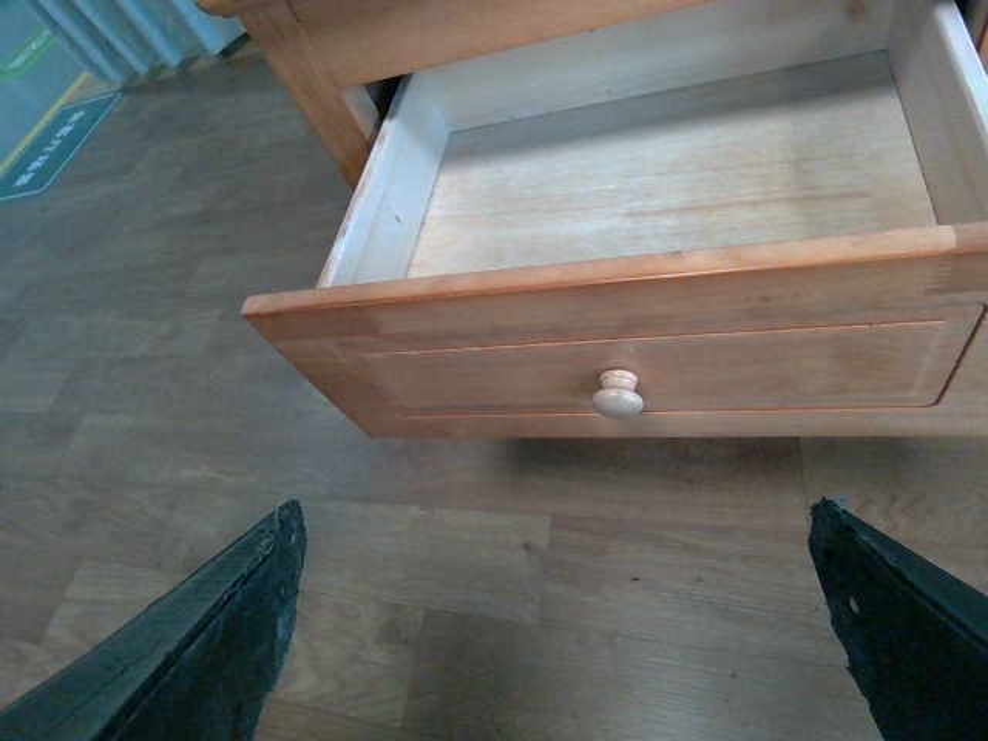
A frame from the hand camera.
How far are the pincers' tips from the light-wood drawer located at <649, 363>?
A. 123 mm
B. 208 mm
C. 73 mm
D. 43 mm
B.
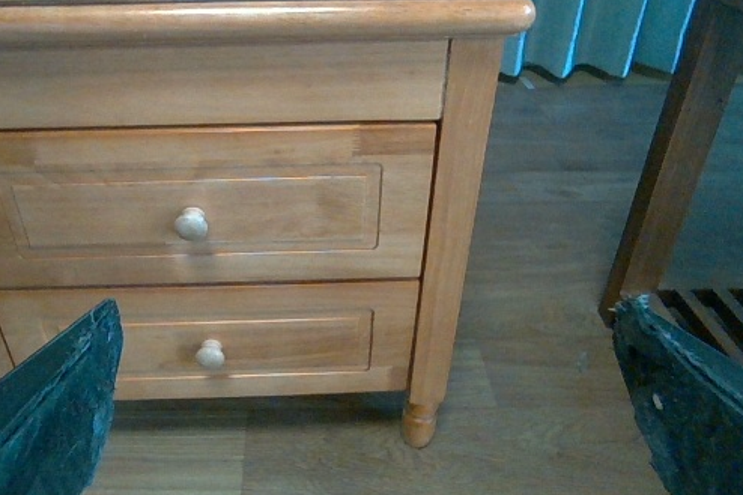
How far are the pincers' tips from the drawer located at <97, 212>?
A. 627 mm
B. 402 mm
B.
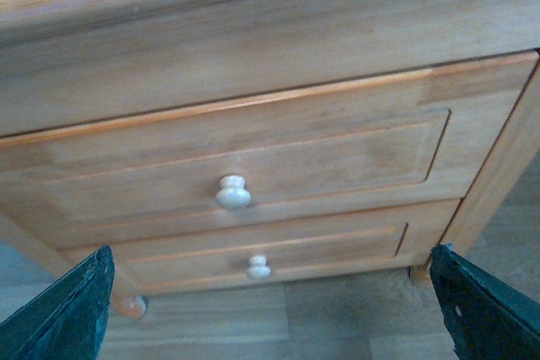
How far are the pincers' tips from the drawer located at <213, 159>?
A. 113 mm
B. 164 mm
B.
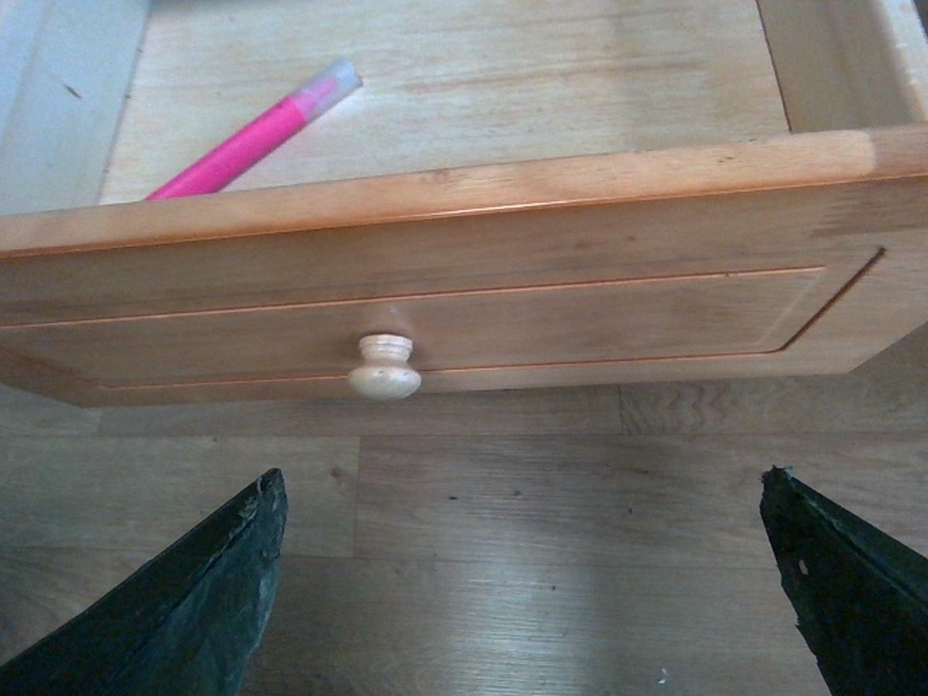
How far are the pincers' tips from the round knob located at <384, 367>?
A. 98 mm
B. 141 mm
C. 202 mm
A.
